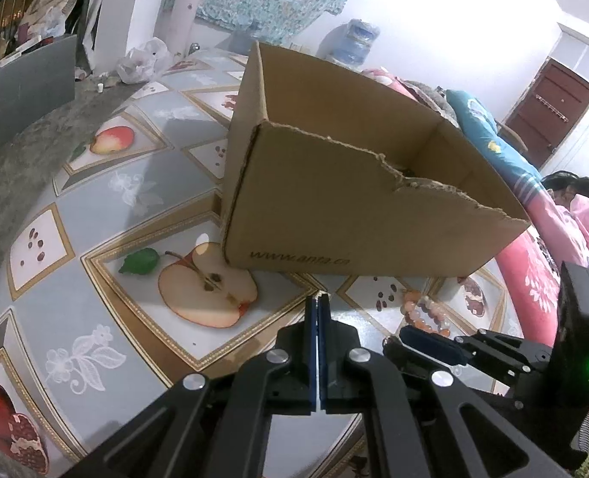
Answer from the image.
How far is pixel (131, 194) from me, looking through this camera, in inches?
Seen from the camera, pixel (131, 194) lies at a depth of 7.3 inches.
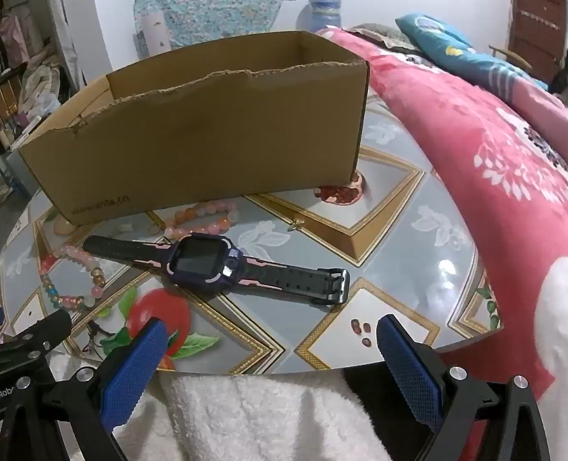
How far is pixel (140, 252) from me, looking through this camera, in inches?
Seen from the camera, pixel (140, 252) lies at a depth of 7.1 inches.
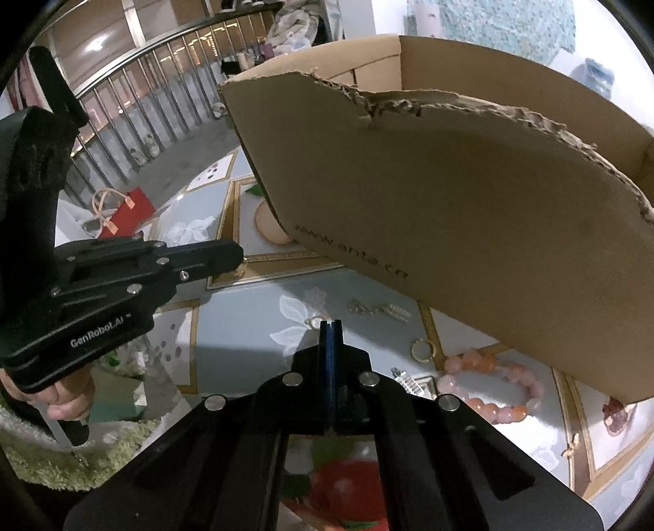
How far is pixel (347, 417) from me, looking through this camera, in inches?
Seen from the camera, pixel (347, 417) lies at a depth of 2.6 inches.
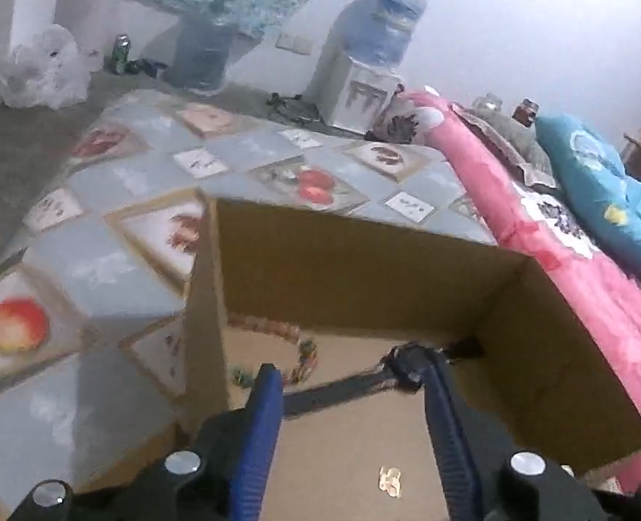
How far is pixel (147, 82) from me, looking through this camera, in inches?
Seen from the camera, pixel (147, 82) lies at a depth of 72.7 inches.
